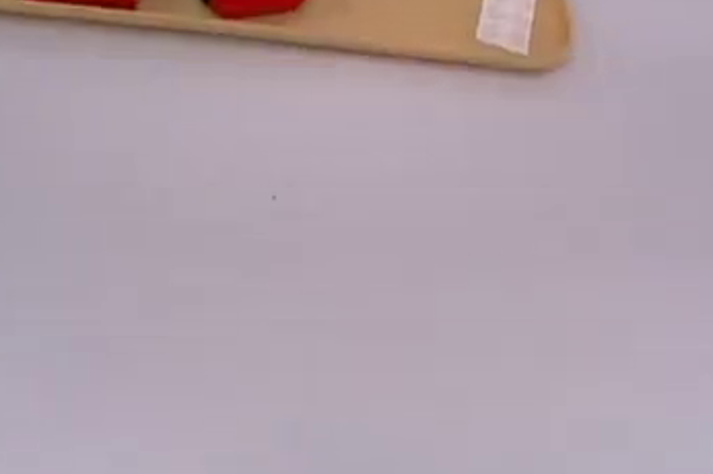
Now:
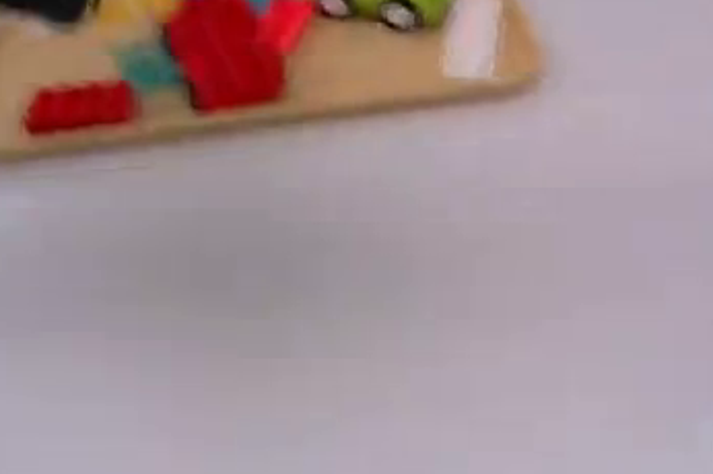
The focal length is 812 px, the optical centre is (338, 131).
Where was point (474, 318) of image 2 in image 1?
[469, 322]
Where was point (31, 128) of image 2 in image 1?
out of view
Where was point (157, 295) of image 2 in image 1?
[149, 224]
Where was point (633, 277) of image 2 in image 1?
[621, 310]
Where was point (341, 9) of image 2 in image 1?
out of view
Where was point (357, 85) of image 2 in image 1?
[382, 19]
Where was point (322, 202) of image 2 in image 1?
[332, 153]
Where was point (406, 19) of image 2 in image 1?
out of view
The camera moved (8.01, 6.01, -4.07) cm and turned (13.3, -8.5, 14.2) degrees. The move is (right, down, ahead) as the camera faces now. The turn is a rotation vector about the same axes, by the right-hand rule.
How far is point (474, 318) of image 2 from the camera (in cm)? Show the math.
In image 1: (469, 322)
Lens distortion: small
Corrected for the turn = (469, 322) rotated by (-13.3, 8.5, -14.2) degrees = (687, 487)
Parallax in x = 687 − 474 = 213 px
Pixels from centre = 687 − 338 = 349 px
Depth = (focal length × move right − pixels from centre × move ahead) / parallax = (812 × 8.01 − 349 × (-4.07)) / 213 = (6504.12 − (-1420.43)) / 213 = 7924.55 / 213 = 37.2 cm
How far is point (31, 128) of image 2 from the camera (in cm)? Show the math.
In image 1: out of view, so can't triangulate
Depth by eye ≈ 48.5 cm
